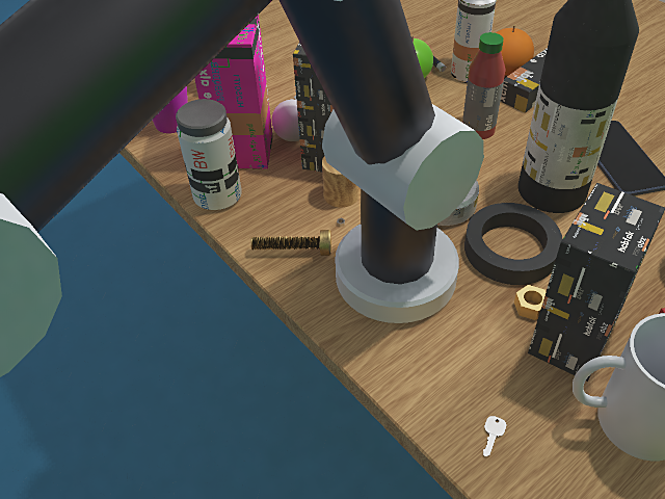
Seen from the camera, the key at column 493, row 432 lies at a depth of 65.5 cm.
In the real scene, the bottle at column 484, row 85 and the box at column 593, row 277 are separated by 38.5 cm, point to point.
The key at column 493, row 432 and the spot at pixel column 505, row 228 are 28.2 cm apart.
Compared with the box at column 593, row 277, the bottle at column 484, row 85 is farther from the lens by 30.1 cm.
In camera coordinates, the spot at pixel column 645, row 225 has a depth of 60.6 cm.
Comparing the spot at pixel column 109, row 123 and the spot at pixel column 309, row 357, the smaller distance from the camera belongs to the spot at pixel column 109, row 123.
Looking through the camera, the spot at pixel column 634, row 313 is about 74.9 cm away.
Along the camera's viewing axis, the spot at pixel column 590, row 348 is 65.8 cm out.
